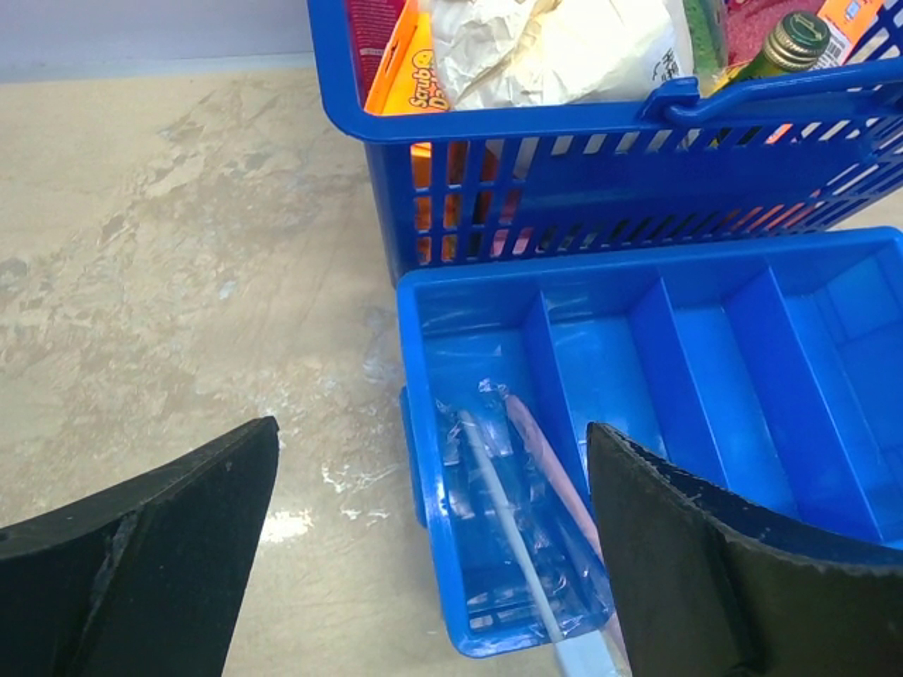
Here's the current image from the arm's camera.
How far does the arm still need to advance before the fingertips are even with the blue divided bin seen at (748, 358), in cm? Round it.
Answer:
18 centimeters
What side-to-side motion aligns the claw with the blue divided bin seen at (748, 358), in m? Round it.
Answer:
right: 0.22 meters
